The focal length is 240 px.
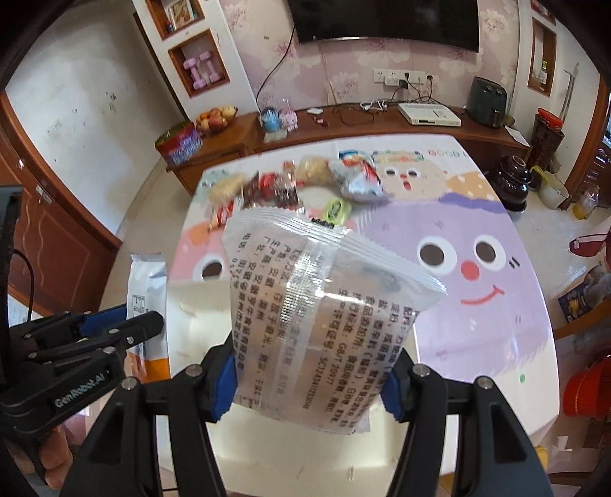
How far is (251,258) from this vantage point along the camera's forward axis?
9.3cm

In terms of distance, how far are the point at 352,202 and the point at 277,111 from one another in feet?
3.497

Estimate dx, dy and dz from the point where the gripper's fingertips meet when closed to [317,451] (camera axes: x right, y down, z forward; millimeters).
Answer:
(13, 189, 84)

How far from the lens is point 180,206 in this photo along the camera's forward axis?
1606 mm

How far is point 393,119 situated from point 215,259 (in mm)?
1209

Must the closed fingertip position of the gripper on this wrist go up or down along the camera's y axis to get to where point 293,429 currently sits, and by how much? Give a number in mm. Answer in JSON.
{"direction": "down", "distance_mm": 167}

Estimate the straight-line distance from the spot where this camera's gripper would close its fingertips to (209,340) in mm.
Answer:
247

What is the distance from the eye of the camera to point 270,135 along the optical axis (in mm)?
1159

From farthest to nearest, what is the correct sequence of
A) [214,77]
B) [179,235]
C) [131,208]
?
[131,208] → [179,235] → [214,77]

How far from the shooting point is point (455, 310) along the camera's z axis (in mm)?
264

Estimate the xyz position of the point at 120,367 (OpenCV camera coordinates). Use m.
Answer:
(-0.096, 0.054, 0.083)

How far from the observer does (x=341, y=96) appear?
1179 mm

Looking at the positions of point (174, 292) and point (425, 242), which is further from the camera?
point (425, 242)

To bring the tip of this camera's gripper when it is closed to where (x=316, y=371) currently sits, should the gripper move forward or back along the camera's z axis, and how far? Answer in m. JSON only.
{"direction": "back", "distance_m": 0.045}

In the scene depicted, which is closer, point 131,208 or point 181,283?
point 181,283

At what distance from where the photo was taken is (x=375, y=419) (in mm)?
221

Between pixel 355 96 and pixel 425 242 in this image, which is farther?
pixel 355 96

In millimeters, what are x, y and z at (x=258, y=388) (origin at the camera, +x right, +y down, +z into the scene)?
(-21, 56, 92)

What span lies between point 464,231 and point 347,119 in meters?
1.077

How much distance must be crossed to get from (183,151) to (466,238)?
3.977 ft

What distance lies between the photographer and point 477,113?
3.013 feet

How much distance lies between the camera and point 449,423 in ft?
0.640

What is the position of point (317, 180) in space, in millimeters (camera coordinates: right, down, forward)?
(21, -153, 413)

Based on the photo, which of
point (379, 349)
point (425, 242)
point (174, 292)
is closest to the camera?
point (379, 349)

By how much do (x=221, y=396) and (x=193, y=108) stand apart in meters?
1.595

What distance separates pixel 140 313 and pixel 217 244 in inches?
10.60

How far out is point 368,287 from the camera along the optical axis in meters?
0.083
